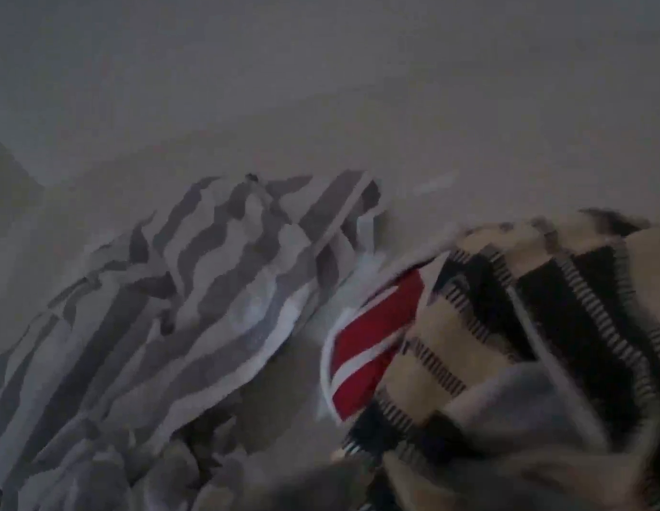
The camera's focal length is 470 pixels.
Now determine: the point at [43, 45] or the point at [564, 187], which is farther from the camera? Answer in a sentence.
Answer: As for the point at [43, 45] and the point at [564, 187], the farther away is the point at [43, 45].
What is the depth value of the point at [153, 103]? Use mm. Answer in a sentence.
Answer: The point at [153, 103] sits 523 millimeters from the camera.
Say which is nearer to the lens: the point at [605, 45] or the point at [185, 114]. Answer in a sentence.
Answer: Comparing how far the point at [605, 45] and the point at [185, 114] are from the camera, the nearer is the point at [605, 45].
